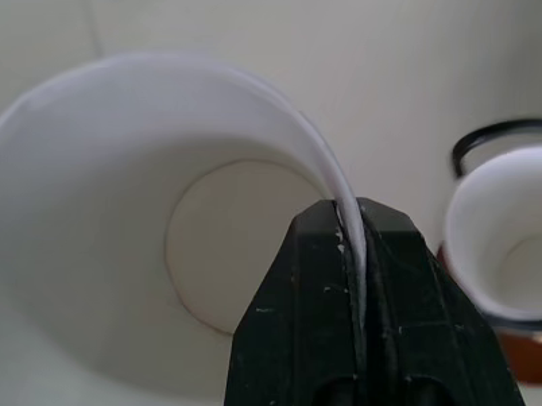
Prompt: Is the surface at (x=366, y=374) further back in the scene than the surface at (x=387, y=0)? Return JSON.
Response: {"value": false}

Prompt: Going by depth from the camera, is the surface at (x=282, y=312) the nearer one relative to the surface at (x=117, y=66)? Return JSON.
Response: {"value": true}

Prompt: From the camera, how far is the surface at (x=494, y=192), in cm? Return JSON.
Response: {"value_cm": 23.8}

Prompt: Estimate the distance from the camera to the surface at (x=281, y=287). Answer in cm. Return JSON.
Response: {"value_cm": 6.9}

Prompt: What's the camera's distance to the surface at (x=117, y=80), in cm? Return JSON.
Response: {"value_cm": 9.1}

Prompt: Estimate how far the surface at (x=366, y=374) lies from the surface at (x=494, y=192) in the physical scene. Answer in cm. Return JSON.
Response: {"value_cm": 19.2}

